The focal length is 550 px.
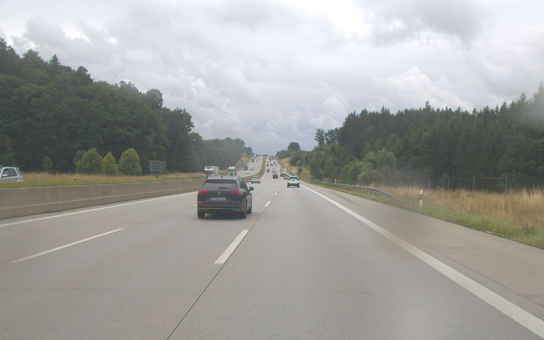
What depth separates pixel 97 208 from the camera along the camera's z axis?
2454 centimetres

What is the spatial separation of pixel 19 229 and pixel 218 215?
548cm

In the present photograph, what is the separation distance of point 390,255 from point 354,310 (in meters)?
4.76

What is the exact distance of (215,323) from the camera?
578 cm

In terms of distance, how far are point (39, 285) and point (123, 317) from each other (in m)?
2.39

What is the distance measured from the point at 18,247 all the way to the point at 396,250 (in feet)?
25.9

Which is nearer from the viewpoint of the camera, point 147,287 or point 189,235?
point 147,287

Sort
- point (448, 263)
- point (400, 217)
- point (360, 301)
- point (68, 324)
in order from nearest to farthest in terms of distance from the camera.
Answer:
point (68, 324)
point (360, 301)
point (448, 263)
point (400, 217)

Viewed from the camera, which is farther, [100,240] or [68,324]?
[100,240]

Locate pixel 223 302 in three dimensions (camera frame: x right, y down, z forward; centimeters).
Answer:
(-60, 154, 679)

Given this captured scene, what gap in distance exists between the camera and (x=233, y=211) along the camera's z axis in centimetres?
1705

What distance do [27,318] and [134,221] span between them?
41.2 feet

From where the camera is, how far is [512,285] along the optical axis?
7.79 metres

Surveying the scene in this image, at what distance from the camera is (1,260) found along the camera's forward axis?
32.7 ft

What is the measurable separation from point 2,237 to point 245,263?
275 inches

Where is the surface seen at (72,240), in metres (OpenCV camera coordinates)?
(-4.60, 1.56, 13.03)

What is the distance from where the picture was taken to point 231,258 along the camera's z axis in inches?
407

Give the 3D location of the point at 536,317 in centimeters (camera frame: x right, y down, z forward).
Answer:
(294, 156, 602)

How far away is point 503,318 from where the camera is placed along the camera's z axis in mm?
5950

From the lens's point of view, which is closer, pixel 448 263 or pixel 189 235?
pixel 448 263

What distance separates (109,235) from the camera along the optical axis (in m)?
14.2

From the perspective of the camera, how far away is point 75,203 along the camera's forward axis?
2533cm

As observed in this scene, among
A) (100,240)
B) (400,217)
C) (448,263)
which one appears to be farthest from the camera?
(400,217)
